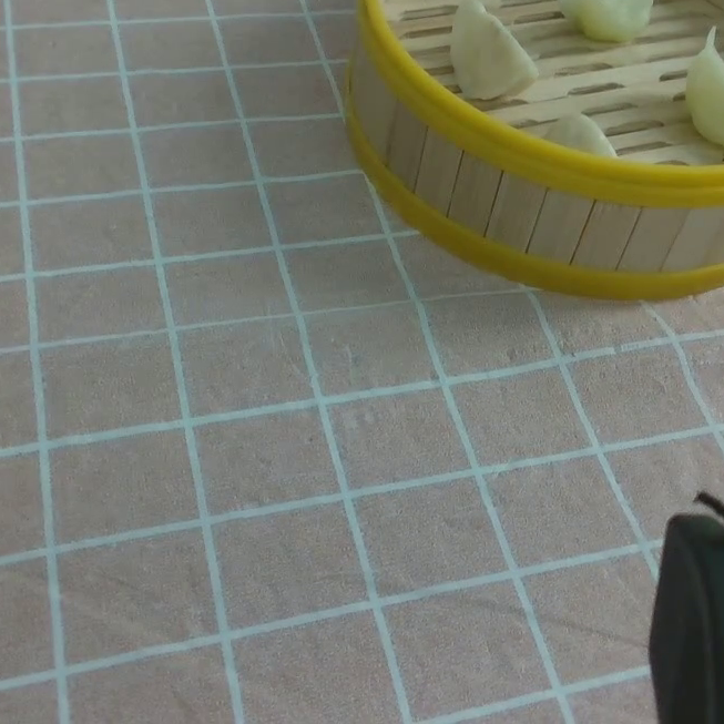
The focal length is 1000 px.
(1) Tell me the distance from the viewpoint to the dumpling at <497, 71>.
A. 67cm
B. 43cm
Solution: B
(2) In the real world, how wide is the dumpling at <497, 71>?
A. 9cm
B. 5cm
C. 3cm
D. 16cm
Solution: C
